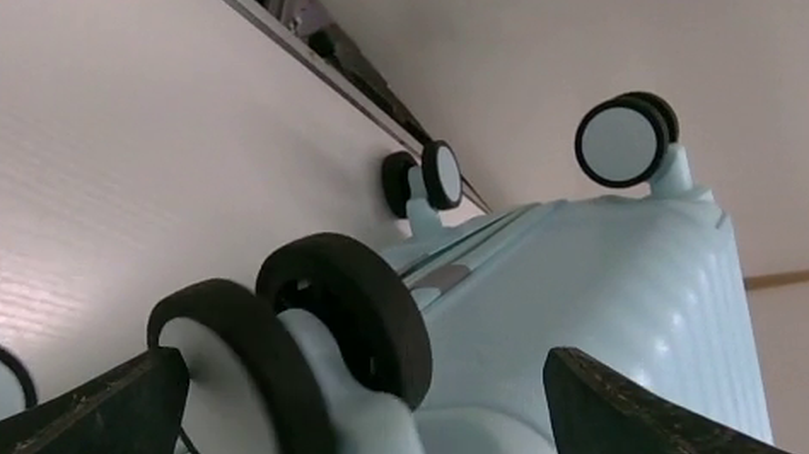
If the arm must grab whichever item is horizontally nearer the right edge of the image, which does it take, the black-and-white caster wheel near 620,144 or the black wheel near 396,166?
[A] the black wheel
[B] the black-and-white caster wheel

B

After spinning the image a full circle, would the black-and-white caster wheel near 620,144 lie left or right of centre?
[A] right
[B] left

A

